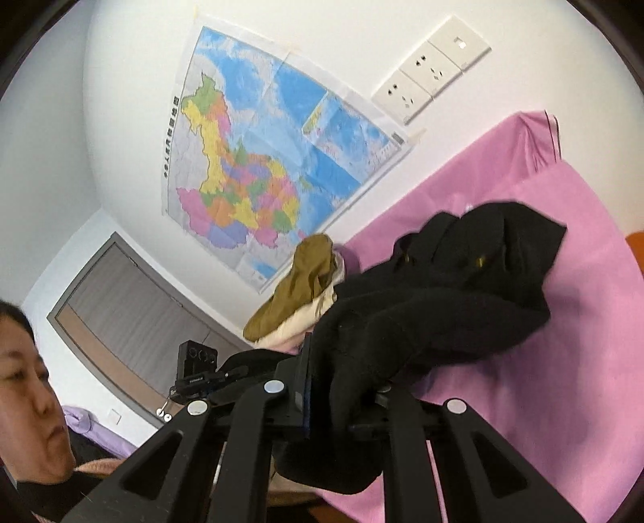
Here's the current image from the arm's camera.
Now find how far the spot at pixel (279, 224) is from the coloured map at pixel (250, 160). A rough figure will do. approx. 23 cm
